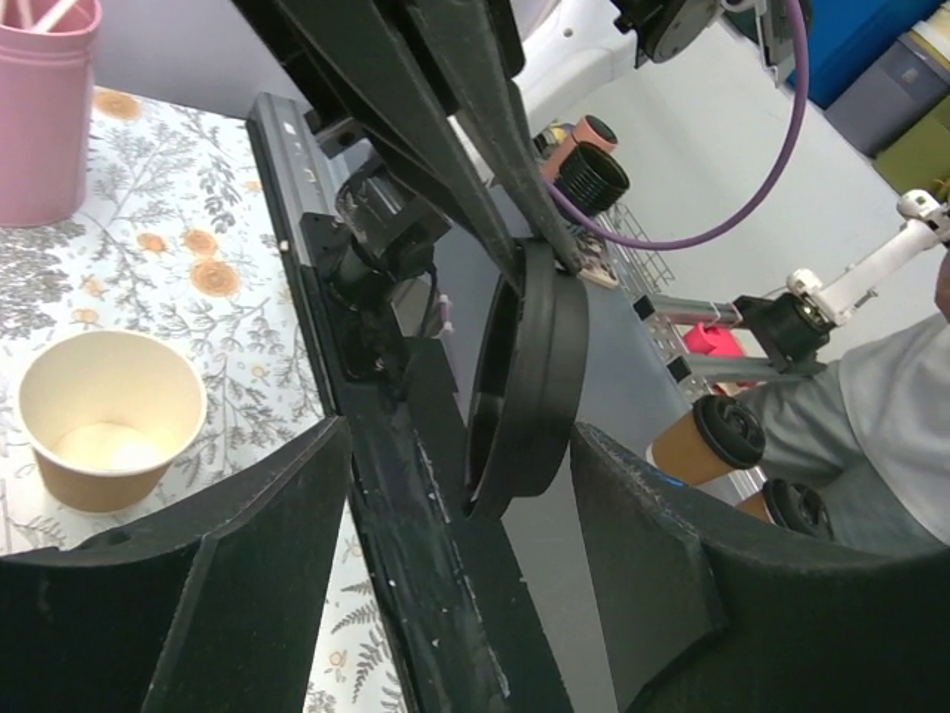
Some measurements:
I'm about to grab the black lid located at x=734, y=434. How wide is it?
83 mm.
Say the depth of the cup located at x=45, y=67.
348 mm.
How far apart are the cup located at x=45, y=67 and the black lid located at x=734, y=434 in real space, point to point?
633 mm.
Depth of the black lid located at x=734, y=434 from the viewer?
589 mm.
